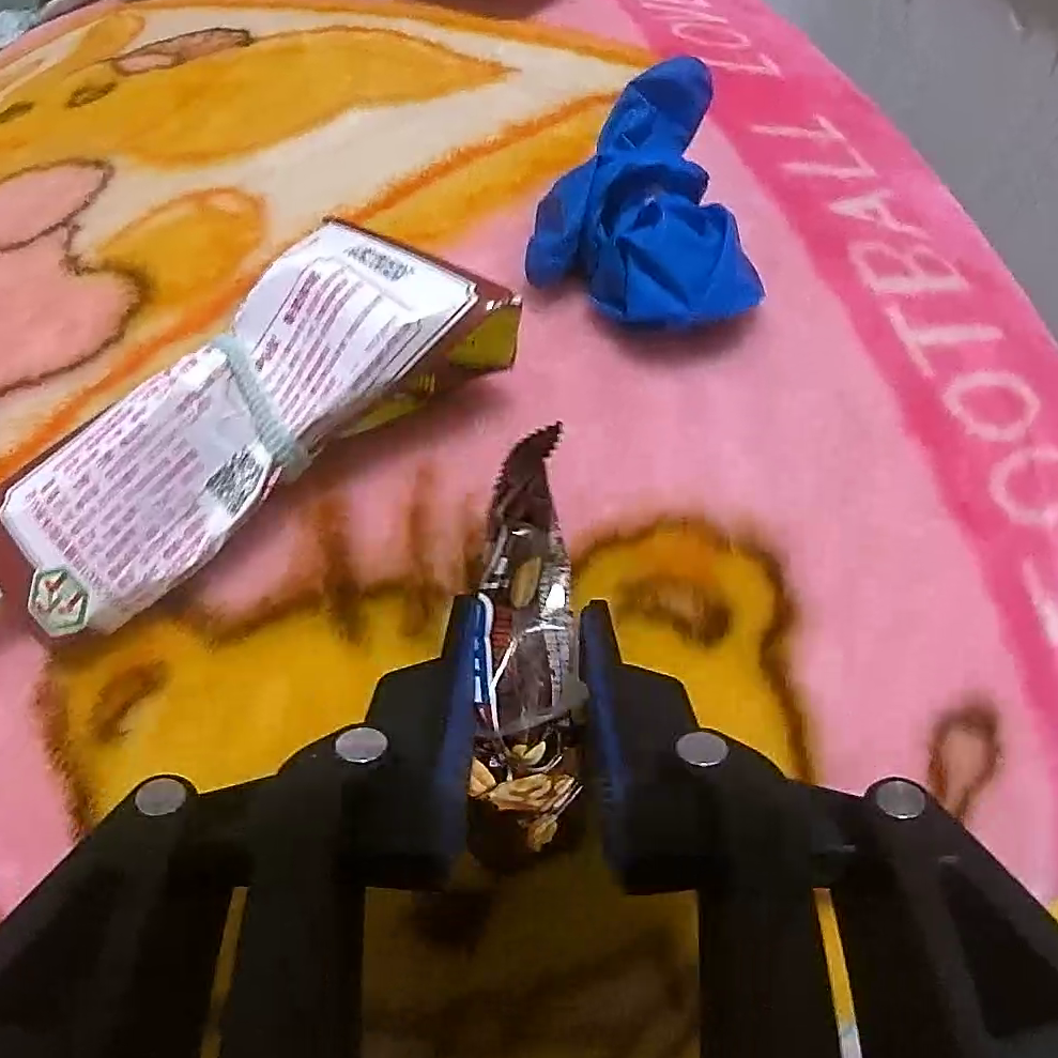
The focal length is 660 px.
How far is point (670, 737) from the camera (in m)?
0.08
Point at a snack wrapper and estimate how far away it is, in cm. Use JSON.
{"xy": [525, 768], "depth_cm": 10.0}
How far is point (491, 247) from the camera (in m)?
0.18
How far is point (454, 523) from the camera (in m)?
0.13
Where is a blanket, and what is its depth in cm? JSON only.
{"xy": [853, 507], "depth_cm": 14.3}
